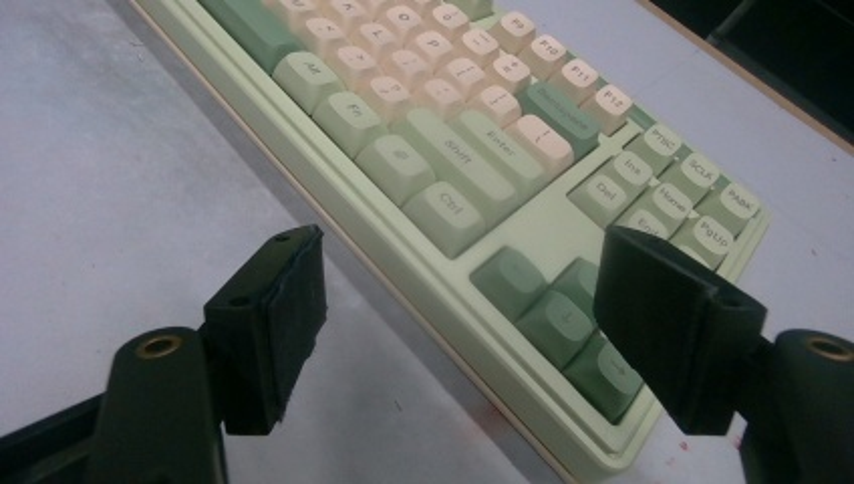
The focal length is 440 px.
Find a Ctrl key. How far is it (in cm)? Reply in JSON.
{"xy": [440, 210], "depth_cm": 13.5}
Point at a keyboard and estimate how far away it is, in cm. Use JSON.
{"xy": [454, 136], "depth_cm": 15.4}
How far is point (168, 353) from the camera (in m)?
0.064
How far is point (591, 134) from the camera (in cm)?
17.4
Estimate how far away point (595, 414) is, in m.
0.119
